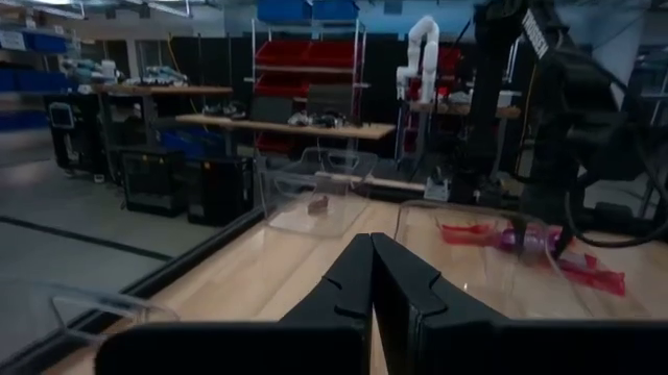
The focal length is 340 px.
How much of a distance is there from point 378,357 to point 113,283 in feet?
6.313

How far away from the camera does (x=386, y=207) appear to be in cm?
73.0

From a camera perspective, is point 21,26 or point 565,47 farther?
point 21,26

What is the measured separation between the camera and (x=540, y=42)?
48.3 cm

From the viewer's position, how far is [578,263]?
1.670ft

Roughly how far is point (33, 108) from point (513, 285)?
516.7cm

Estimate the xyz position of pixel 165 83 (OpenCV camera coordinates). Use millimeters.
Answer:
(-1711, -1074, 3356)

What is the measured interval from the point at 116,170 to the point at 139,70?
4.514 feet

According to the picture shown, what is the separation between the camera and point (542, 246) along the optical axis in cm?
55.3

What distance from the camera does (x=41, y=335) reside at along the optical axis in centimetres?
30.7

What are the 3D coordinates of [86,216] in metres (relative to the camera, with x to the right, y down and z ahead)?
(-1.976, 0.197, 2.640)

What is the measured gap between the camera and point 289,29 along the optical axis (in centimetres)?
374.5

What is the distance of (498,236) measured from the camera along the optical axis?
1.913 feet

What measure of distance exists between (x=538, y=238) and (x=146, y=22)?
4.678 metres

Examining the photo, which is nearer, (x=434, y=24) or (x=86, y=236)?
(x=86, y=236)

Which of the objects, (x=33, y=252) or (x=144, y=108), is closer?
(x=33, y=252)

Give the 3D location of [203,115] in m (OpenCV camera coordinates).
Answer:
(-1.190, -0.679, 3.001)

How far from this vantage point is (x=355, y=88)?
3495 millimetres

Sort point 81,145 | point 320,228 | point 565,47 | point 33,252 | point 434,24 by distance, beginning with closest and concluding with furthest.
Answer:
point 565,47 < point 320,228 < point 33,252 < point 434,24 < point 81,145

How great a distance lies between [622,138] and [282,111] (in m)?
2.533

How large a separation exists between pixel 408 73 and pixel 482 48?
2.121m

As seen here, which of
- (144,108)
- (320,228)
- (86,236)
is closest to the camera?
(320,228)

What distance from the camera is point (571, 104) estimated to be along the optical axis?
0.425 m
